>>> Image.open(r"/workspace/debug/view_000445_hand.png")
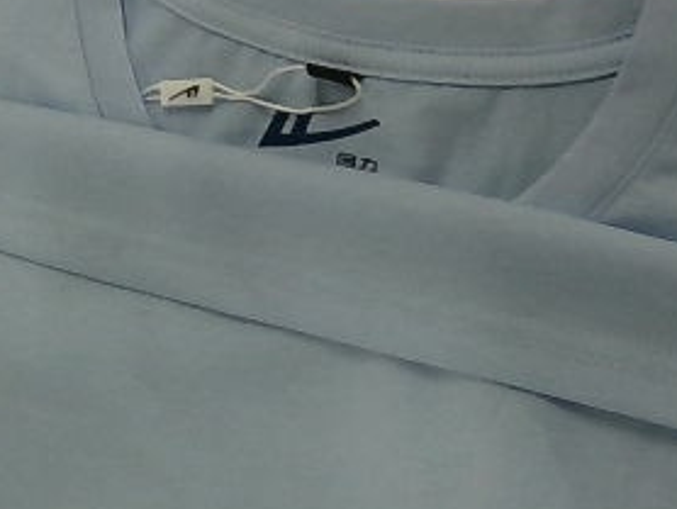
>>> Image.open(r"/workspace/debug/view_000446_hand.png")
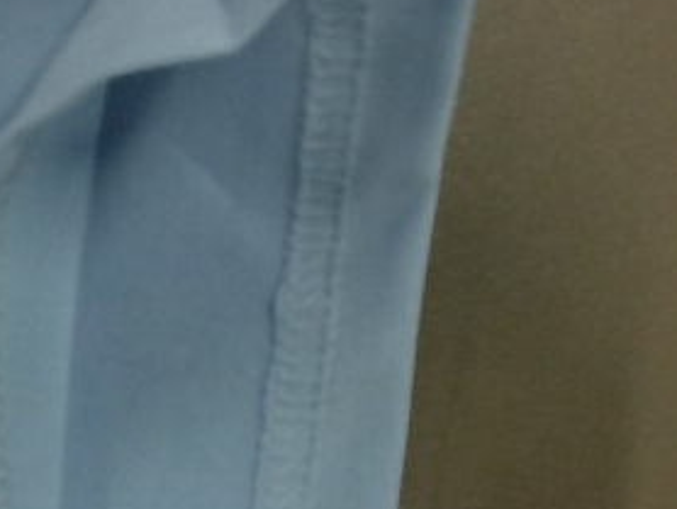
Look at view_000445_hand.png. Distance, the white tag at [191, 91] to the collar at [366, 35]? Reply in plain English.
Best guess: 2.3 inches.
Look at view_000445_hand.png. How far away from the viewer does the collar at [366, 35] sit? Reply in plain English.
Approximately 12.9 inches.
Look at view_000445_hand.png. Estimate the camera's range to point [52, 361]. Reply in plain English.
About 14.1 inches.
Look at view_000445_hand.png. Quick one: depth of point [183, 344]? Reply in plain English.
13.5 inches, roughly.
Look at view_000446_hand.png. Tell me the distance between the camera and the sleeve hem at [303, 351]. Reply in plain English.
It's 6.3 inches away.
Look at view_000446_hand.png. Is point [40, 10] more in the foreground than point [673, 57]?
Yes
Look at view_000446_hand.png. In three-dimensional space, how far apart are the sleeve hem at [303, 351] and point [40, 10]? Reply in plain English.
roughly 2.4 inches
